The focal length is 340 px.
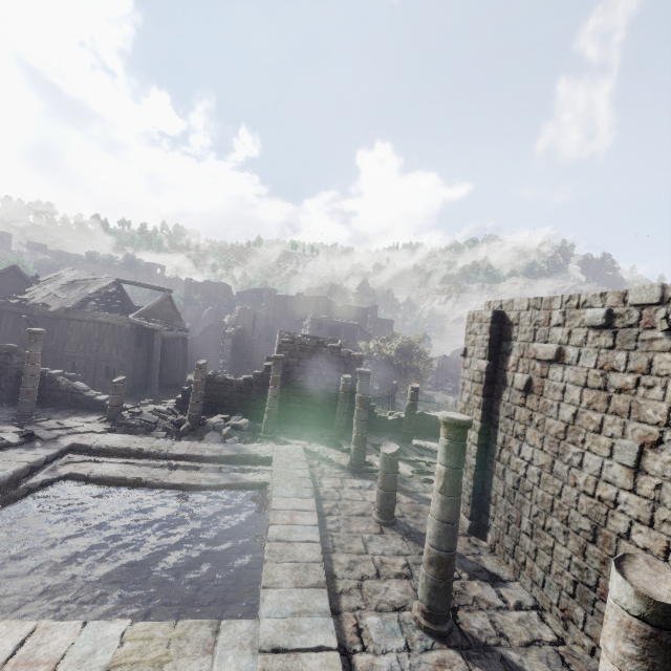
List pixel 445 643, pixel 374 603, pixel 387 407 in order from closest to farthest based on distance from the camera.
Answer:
pixel 445 643 → pixel 374 603 → pixel 387 407

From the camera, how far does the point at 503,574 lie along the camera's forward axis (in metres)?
8.19

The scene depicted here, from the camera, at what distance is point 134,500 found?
9781 mm

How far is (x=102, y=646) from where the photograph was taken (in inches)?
187

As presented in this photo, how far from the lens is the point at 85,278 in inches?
1097

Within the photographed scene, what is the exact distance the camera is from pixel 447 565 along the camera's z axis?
6.20m

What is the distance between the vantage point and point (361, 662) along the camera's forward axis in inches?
213

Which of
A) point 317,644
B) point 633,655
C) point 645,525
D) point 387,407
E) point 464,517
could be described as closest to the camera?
point 633,655

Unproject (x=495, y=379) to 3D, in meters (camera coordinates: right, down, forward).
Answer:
(4.63, 1.26, 9.71)

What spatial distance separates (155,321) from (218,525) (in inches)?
858

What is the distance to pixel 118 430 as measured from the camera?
14156 millimetres

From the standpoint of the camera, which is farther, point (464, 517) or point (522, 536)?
point (464, 517)

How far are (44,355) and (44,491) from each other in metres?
19.6

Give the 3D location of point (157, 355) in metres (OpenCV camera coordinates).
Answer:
(-12.84, 1.48, 24.25)

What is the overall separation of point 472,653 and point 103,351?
26979 millimetres

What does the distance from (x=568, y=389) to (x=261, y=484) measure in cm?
967

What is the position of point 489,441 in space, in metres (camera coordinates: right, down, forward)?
(4.45, 3.09, 9.73)

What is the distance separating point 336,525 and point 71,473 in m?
8.78

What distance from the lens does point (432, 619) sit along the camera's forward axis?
618 centimetres

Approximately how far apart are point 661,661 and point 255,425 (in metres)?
14.9

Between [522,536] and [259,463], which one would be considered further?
[259,463]

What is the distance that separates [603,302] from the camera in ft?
22.5
